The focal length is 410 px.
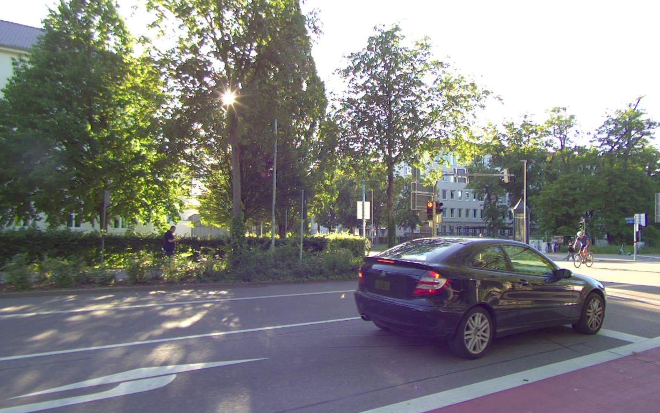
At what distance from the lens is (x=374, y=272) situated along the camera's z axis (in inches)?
209

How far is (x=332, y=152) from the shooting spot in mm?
15632

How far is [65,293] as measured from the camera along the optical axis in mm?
9635

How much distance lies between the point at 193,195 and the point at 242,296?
15.9 metres

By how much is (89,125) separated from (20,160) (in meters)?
3.95

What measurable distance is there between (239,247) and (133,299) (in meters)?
4.91

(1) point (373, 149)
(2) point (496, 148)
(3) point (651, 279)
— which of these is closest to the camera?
(3) point (651, 279)

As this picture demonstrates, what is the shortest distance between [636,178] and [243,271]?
52.2 m

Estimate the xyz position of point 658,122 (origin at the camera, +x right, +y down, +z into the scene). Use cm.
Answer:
(3707, -904, 4863)

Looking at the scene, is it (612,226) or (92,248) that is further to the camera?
(612,226)

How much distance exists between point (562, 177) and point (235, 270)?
163 feet

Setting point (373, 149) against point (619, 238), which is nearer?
point (373, 149)

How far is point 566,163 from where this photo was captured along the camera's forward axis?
5404cm

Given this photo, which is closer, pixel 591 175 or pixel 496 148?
pixel 591 175

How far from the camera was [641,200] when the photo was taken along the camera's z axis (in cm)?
4843

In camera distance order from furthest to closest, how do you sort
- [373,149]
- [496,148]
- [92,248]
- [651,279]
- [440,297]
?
[496,148] → [373,149] → [92,248] → [651,279] → [440,297]

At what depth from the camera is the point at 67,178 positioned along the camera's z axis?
16763mm

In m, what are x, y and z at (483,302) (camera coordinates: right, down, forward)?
(1.90, 1.15, 5.12)

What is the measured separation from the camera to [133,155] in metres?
17.7

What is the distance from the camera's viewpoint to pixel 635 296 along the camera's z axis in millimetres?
9769

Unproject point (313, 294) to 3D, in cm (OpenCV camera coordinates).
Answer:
(-40, 199, 949)

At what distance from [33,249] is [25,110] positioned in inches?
218

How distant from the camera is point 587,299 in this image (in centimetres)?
638
